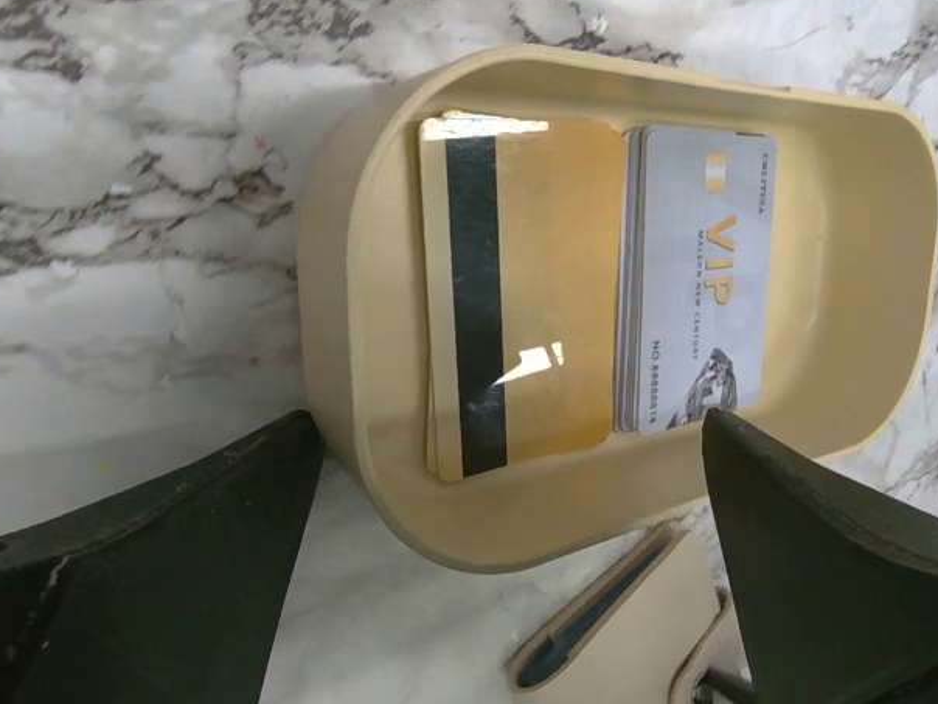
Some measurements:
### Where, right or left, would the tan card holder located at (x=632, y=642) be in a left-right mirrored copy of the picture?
Left.

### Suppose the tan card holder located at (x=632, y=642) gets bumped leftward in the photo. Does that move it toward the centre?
Yes.

